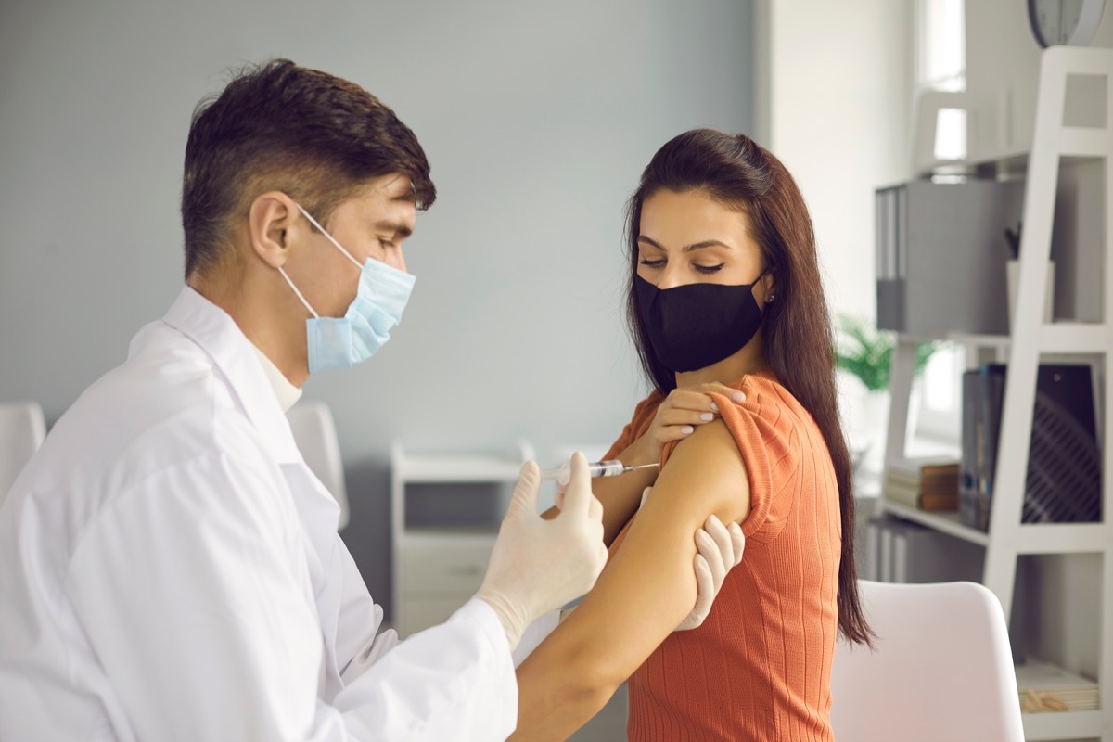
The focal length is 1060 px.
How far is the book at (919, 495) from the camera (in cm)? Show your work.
Opposite edges: (883, 493), (958, 502)
Physical span ≈ 18.9 cm
Span in pixels = √((958 - 883)² + (502 - 493)²) = 76 px
Distance = focal length · physical span / span in pixels = 1060 · 18.9 / 76 = 263.6 cm
